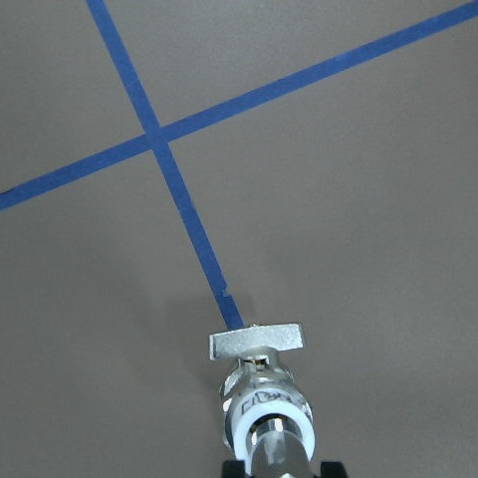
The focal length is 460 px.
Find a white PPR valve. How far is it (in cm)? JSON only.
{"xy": [266, 408], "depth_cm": 19.0}
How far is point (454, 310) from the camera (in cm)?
28.9
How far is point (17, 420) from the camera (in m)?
0.272
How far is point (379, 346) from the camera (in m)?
0.286
